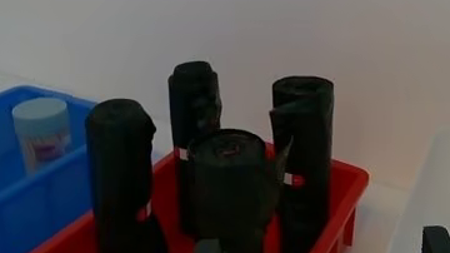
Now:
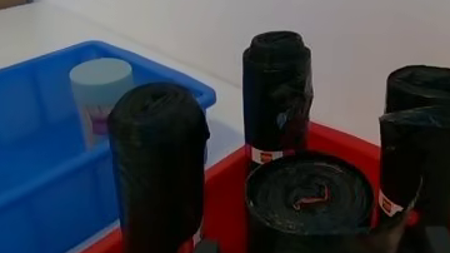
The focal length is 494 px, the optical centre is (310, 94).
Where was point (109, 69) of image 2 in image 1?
[47, 105]
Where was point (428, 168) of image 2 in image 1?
[304, 142]
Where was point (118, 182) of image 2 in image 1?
[92, 169]
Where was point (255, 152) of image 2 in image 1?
[182, 151]
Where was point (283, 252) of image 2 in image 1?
[216, 180]
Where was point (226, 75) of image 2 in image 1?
hidden
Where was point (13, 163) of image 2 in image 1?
out of view
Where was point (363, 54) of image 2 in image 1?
[256, 78]
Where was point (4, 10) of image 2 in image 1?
out of view
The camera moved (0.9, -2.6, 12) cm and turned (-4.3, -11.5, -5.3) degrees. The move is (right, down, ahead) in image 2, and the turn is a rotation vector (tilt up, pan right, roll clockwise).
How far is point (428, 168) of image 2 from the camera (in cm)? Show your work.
Match in image 1: (304, 142)
Lens distortion: small
Without the rotation = (304, 142) rotated by (4.3, 11.5, 5.3) degrees = (401, 109)
Disparity in y = 109 − 168 = -59 px
Pixels from centre = 109 − 94 = 15 px
Depth = (focal length × move down − pixels from centre × move ahead) / disparity = (494 × (-2.6) − 15 × 12) / (-59) = (-1284.4 − 180) / (-59) = -1464.4 / (-59) = 24.8 cm
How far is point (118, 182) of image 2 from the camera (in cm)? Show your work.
Match in image 1: (92, 169)
Lens distortion: small
Without the rotation = (92, 169) rotated by (4.3, 11.5, 5.3) degrees = (199, 113)
Disparity in x = 199 − 118 = 81 px
Pixels from centre = 199 − 310 = -111 px
Depth = (focal length × move right − pixels from centre × move ahead) / disparity = (494 × 0.9 − (-111) × 12) / 81 = (444.6 − (-1332)) / 81 = 1776.6 / 81 = 21.9 cm
